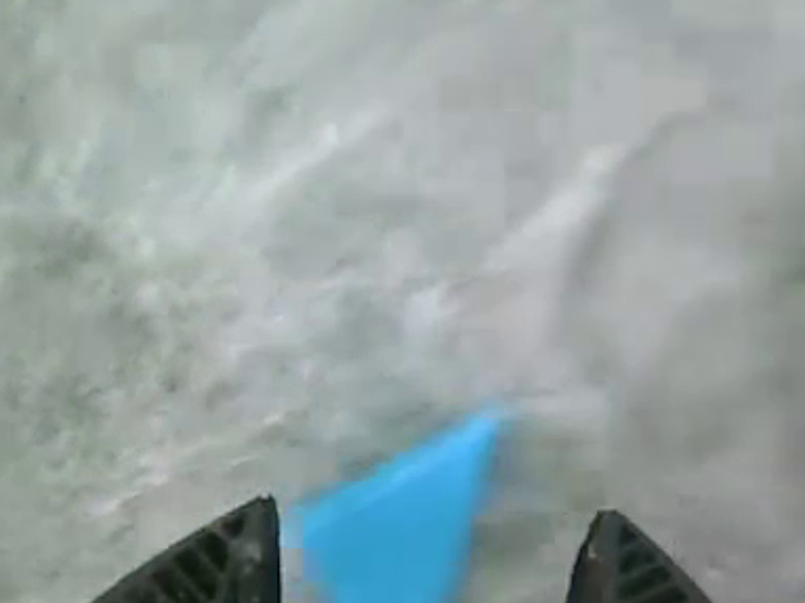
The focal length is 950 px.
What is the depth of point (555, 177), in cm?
13.1
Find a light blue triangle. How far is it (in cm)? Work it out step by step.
Position in the image: (402, 549)
Endpoints: (294, 513), (466, 565)
Size in pixels = √((466 - 294)² + (565 - 513)²) = 180 px
True size ≈ 2.8 cm
Depth = focal length · true size / size in pixels = 950 · 2.8 / 180 = 14.8 cm
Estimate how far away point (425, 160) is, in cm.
13.1
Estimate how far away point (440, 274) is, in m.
0.14
